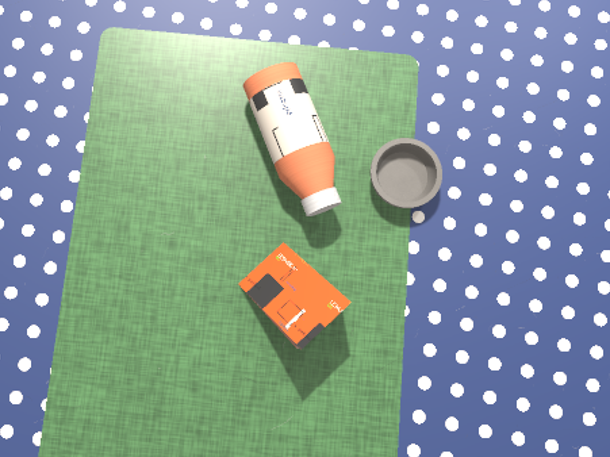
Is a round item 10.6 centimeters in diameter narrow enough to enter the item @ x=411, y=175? no
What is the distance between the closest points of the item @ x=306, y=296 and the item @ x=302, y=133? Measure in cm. about 3.1 centimeters
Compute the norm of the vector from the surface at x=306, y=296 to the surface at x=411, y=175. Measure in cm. about 14.2 centimeters
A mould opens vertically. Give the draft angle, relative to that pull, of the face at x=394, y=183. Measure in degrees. about 90 deg
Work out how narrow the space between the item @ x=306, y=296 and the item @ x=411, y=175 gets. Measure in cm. about 8.2 centimeters
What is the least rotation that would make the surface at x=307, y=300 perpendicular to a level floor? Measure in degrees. about 53 deg
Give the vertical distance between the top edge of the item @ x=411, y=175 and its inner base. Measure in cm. about 1.4 centimeters
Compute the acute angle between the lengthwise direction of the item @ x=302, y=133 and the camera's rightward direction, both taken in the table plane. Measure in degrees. about 68 deg
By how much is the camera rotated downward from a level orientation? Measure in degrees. about 81 deg
